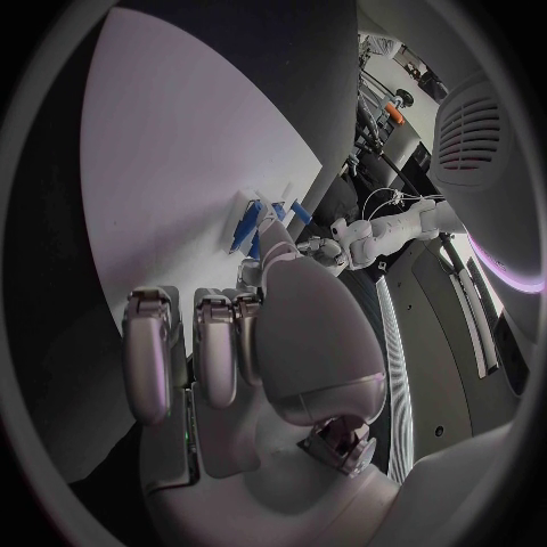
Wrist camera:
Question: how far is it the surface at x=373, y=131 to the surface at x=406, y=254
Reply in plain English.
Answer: About 250.7 cm apart.

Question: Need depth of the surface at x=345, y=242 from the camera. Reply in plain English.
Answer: That's 45.7 cm.

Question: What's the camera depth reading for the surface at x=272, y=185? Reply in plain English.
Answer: 18.2 cm, roughly.

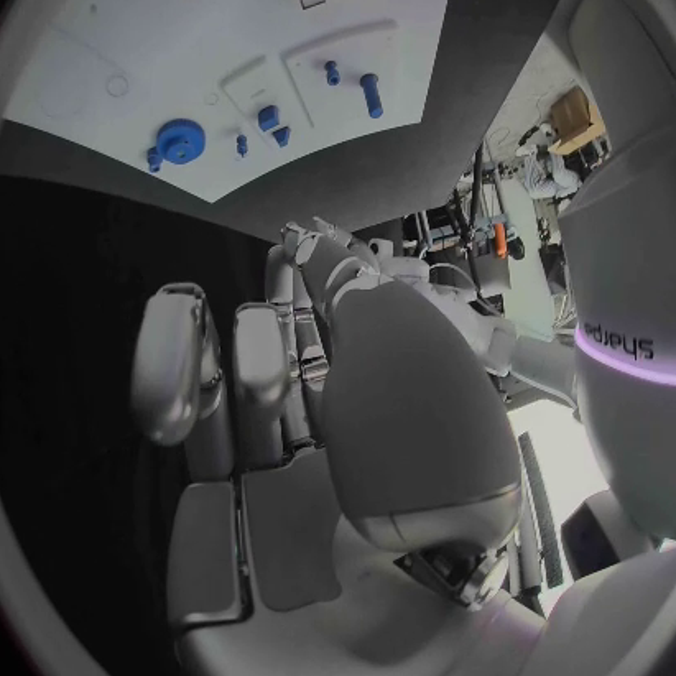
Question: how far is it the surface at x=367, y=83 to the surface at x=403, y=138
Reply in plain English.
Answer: About 17.0 cm apart.

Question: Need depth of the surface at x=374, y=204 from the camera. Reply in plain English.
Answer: That's 56.5 cm.

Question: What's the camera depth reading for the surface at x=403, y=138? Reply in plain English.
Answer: 30.8 cm, roughly.

